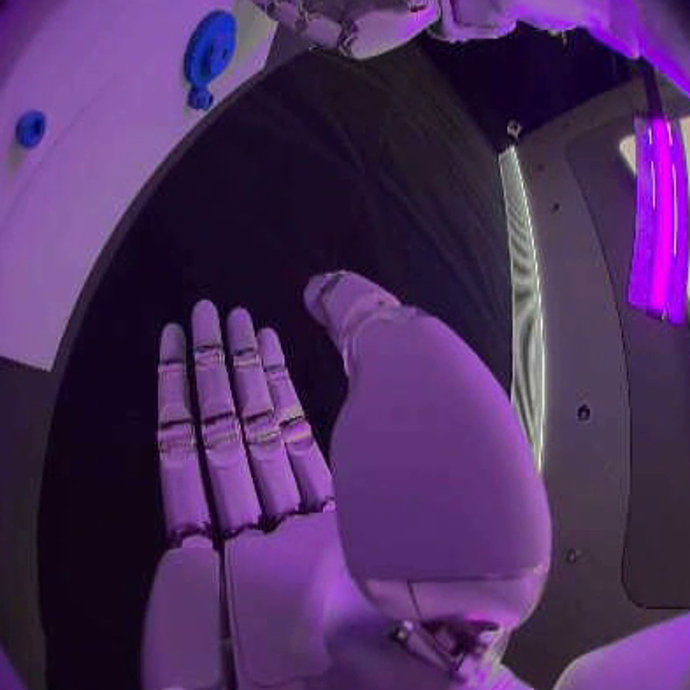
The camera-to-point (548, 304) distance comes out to 1.48 m.
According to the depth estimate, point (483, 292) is 1.21 m from the camera.
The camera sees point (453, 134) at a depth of 1.30 m.
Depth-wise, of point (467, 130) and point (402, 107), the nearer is point (402, 107).
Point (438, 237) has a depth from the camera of 1.00 m.
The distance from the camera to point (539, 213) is 1.61 m.
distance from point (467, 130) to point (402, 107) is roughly 0.92 m
